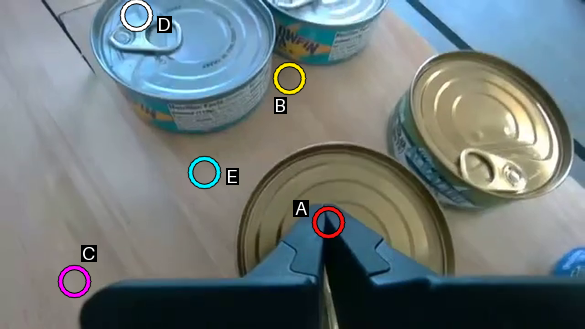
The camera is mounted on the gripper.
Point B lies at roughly 18.1 centimeters from the camera.
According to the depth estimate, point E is 15.1 centimeters from the camera.
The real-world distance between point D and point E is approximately 8.4 centimeters.
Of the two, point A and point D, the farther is point D.
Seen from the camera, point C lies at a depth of 16.2 centimeters.
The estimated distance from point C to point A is 15.9 centimeters.
